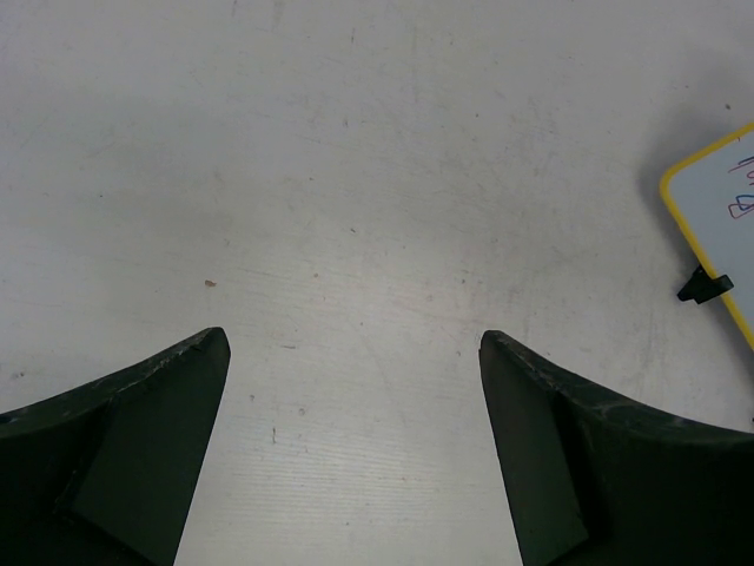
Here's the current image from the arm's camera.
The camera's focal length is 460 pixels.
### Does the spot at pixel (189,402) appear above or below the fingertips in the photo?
below

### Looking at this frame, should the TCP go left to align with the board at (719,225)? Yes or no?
no

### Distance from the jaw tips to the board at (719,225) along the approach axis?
21.1 cm

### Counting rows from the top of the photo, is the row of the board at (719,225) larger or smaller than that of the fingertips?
smaller

